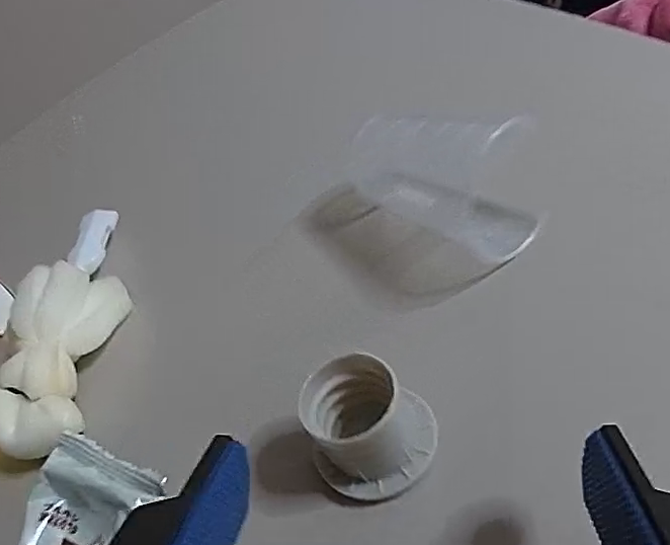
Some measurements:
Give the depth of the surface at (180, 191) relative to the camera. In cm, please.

~27.0 cm.

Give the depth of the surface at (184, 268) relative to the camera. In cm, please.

~23.1 cm.

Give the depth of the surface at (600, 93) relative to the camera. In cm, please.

~22.8 cm.

